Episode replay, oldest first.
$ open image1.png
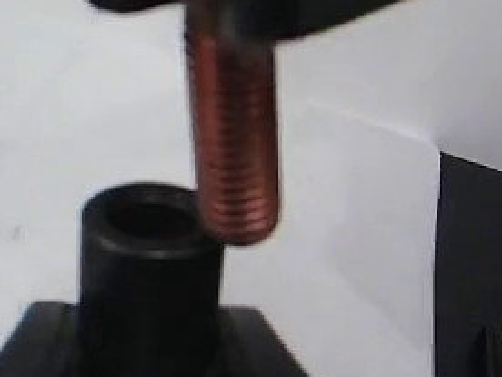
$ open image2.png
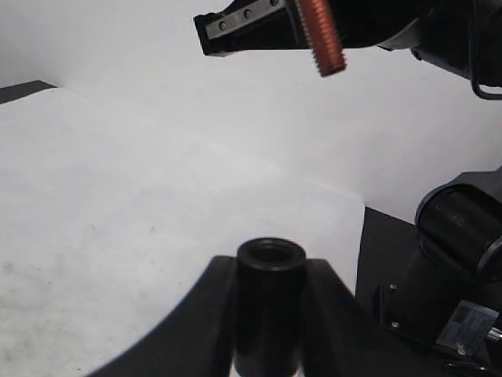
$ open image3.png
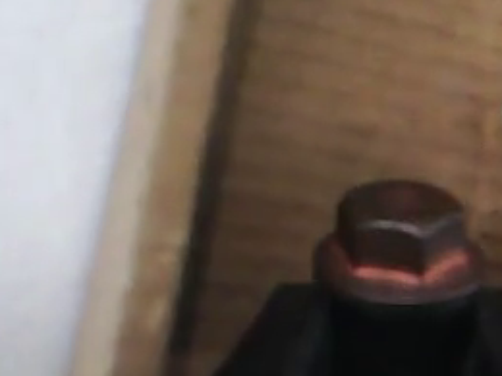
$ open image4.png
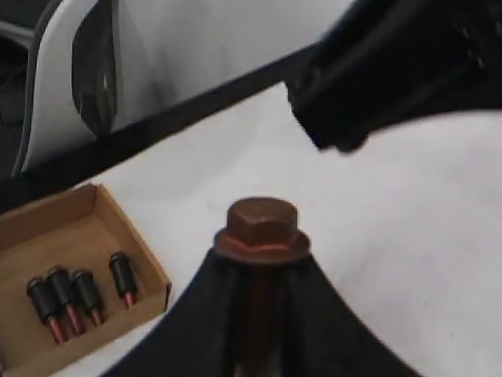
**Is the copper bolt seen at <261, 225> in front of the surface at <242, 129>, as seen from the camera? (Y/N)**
Y

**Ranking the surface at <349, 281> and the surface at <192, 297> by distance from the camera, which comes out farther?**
That's the surface at <349, 281>.

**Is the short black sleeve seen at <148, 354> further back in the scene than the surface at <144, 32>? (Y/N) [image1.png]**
N

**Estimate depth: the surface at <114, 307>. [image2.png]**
The depth is 41.3cm.

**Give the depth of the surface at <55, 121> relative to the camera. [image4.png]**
61.5cm from the camera.

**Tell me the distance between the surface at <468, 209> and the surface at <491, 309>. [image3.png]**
It's about 3.8cm.

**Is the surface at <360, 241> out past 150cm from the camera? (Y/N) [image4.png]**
N

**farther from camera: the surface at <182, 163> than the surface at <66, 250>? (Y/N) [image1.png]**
Y

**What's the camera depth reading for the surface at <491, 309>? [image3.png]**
I'd estimate 10.6cm.

